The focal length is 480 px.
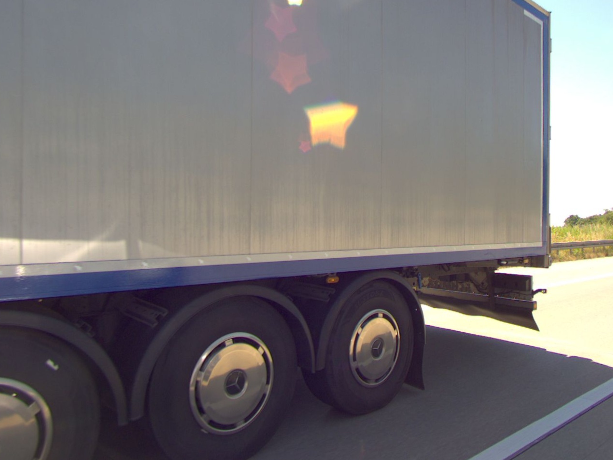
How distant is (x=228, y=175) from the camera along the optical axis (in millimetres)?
3043

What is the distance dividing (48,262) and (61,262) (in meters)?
0.06

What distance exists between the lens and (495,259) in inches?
217

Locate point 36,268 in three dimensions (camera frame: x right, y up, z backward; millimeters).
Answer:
(-1167, -158, -2101)

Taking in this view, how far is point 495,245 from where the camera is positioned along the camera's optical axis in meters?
4.79

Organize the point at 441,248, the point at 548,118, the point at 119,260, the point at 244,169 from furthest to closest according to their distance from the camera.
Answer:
the point at 548,118
the point at 441,248
the point at 244,169
the point at 119,260

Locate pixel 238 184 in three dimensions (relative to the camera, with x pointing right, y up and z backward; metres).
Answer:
(-0.44, 0.28, -3.09)

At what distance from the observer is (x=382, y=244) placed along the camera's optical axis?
3567 millimetres

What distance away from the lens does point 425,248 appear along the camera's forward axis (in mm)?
4004

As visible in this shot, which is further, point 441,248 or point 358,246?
point 441,248

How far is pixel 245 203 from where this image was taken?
124 inches

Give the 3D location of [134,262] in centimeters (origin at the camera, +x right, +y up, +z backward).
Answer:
(-84, -15, -236)

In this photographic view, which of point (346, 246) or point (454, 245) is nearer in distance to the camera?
point (346, 246)

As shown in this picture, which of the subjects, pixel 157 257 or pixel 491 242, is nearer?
pixel 157 257

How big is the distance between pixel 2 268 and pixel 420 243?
115 inches

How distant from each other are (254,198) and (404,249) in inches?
51.9

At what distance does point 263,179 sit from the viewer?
3.20m

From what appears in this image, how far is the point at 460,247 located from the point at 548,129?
2256 mm

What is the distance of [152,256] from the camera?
2.42 m

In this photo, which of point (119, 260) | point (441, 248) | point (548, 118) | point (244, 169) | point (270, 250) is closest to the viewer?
point (119, 260)

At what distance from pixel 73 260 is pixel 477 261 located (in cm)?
425

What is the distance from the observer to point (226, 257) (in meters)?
2.73

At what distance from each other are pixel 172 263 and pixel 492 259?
415 cm
